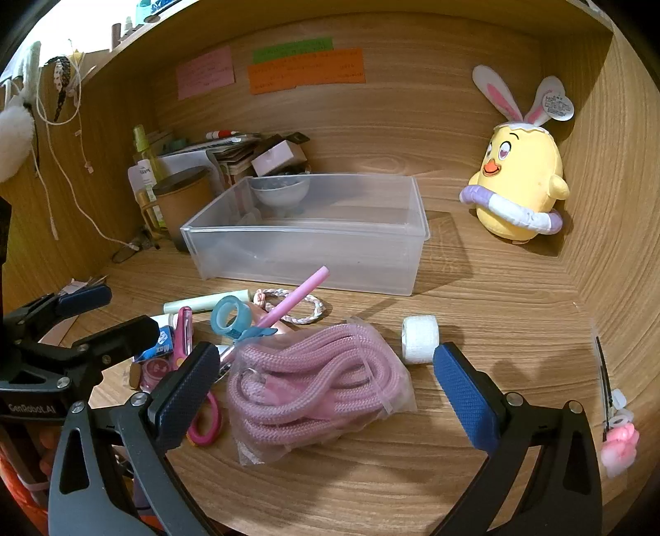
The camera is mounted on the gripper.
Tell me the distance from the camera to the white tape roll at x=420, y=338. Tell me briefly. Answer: Depth: 17.1 centimeters.
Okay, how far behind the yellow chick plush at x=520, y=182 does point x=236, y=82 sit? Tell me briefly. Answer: Just about 12.8 centimeters.
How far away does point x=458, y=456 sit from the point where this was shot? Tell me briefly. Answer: Approximately 12.3 centimeters.
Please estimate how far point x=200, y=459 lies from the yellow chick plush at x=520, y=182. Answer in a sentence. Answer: They're about 43.0 centimeters apart.
